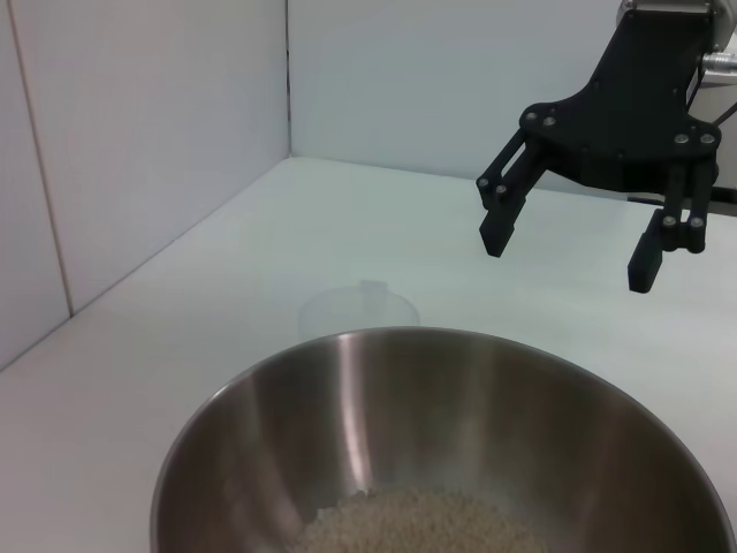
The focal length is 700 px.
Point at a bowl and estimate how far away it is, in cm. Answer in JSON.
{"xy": [461, 427], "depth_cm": 38.5}
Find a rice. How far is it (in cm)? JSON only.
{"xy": [415, 524], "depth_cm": 36.6}
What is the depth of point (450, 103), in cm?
77.4
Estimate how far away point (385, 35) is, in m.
0.76
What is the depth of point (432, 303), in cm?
56.7
